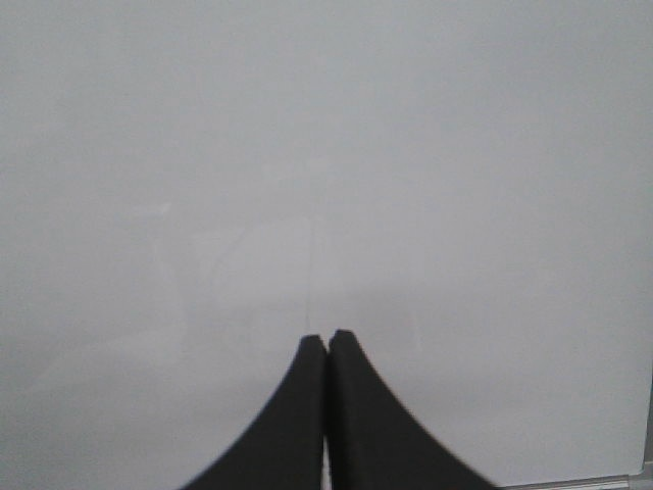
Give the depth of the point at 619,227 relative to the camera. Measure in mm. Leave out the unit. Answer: 308
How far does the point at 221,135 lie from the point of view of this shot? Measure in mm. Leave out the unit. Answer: 292
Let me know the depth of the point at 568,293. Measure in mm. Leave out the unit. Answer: 327
